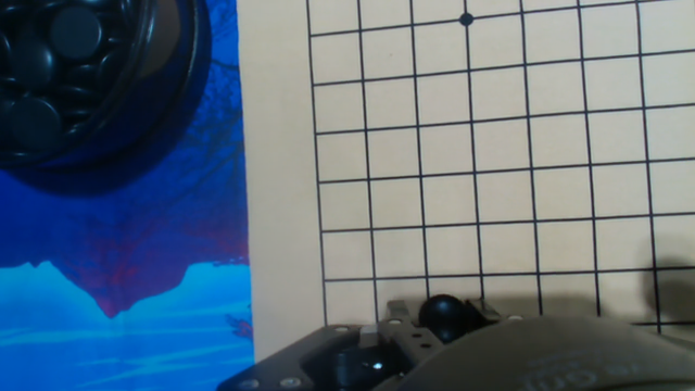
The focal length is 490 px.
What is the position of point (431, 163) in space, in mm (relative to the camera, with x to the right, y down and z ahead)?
(35, -15, 220)

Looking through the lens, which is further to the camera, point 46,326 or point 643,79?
point 46,326

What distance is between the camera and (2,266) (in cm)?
24.9

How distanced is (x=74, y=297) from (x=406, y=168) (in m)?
0.17

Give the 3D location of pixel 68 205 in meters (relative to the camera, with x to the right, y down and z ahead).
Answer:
(-0.141, 0.004, 0.244)

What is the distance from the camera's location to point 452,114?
8.62 inches

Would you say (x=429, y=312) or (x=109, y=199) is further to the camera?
(x=109, y=199)

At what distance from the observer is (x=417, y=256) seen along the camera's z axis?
221mm

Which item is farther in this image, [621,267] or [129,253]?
[129,253]

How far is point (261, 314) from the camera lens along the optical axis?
231 millimetres

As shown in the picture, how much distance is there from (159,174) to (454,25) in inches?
6.09

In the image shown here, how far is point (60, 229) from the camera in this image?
24.5 centimetres

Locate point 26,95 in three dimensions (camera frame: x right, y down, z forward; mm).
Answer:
(-133, -42, 200)

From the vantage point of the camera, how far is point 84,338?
24.3 centimetres

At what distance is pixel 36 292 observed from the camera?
0.25m

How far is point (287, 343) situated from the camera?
0.751 feet

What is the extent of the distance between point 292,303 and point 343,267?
0.03 meters

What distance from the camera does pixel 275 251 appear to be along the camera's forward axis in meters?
0.23

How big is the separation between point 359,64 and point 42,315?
20.0cm

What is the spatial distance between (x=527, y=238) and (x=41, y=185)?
23.5cm

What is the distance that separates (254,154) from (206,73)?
0.150ft
